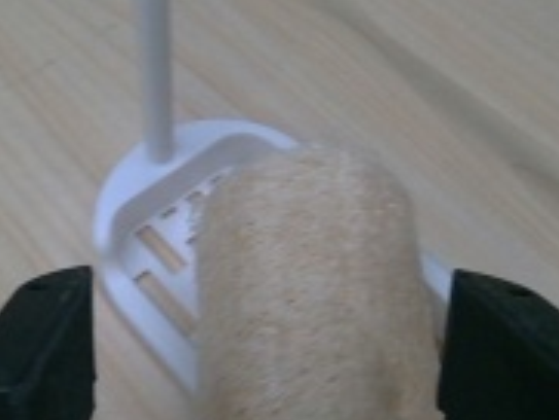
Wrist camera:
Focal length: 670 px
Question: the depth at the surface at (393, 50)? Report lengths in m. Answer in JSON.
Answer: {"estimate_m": 0.237}

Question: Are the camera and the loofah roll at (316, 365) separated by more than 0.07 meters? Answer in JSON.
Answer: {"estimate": true}

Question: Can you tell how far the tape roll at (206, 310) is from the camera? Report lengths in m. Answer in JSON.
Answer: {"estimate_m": null}

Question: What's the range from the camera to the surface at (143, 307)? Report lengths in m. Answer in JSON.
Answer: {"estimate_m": 0.168}

